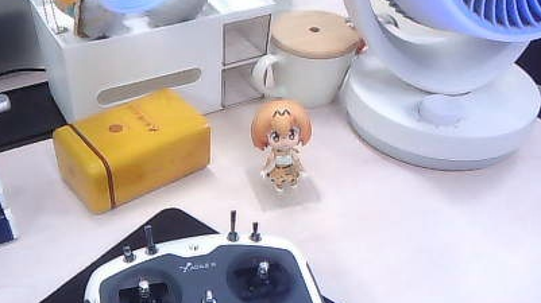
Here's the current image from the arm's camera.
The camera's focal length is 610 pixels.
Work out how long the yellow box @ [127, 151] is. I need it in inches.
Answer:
Approximately 6.0 inches.
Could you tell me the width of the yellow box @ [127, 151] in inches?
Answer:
Approximately 3.6 inches.
